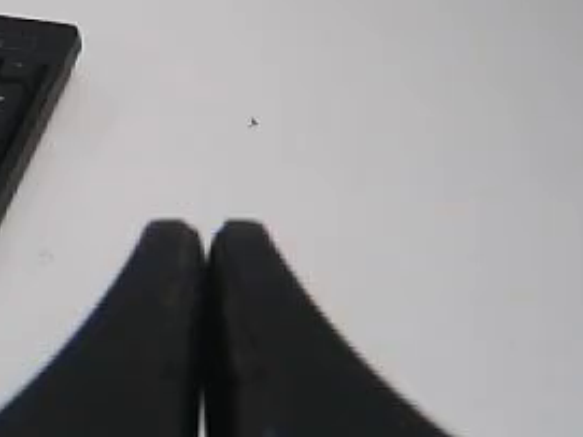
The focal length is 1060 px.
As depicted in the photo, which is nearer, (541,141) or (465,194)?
(465,194)

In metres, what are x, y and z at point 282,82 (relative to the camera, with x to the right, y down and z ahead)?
(-0.003, -0.057, 0.450)

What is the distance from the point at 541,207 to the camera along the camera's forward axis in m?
0.404

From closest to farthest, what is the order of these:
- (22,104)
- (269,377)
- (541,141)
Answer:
(269,377)
(22,104)
(541,141)

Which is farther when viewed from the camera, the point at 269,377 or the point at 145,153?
the point at 145,153

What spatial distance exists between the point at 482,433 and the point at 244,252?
0.769 feet

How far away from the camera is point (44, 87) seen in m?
0.398

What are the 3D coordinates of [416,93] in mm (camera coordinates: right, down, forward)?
(53, -53, 452)

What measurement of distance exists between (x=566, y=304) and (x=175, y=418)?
0.308 meters

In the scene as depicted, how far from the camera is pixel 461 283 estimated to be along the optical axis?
37.1 cm

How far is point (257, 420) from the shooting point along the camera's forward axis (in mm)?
78

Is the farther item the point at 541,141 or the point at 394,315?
the point at 541,141

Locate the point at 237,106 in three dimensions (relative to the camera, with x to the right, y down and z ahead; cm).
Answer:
(-2.2, -4.5, 43.4)

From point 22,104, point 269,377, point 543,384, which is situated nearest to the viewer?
point 269,377

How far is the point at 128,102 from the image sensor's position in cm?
43.0

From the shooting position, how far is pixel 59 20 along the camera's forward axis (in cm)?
47.3

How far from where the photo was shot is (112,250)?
365 mm

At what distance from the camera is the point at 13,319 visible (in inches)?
13.32

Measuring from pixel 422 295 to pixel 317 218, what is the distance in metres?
0.048

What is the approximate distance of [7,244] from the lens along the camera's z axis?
1.191ft

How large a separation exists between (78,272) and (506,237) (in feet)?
0.495

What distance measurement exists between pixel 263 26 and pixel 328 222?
5.24 inches
